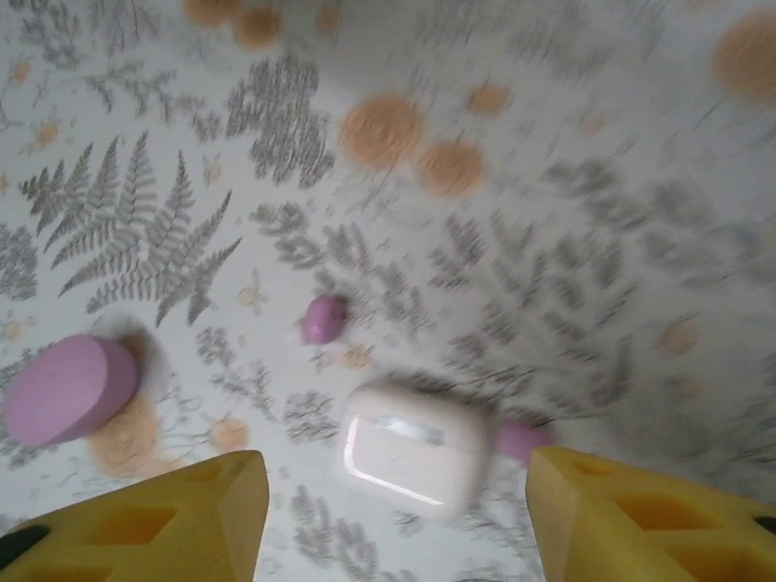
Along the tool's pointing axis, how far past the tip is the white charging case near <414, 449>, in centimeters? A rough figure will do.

Roughly 7 centimeters.

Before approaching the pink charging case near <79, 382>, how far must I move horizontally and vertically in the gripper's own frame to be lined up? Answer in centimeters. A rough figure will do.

The sideways and vertical offset from the gripper's axis to the pink charging case near <79, 382> is 14 centimeters to the left and 6 centimeters down.

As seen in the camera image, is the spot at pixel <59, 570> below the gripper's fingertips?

Yes.

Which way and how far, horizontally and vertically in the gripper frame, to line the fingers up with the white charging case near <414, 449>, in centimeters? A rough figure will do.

To line the gripper up with the white charging case near <414, 449> in its own frame, it should move 1 centimeter to the right and 6 centimeters down.

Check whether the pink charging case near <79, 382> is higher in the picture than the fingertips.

Yes.

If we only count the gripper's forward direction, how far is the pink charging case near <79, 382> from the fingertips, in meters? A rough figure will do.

Roughly 0.11 meters.

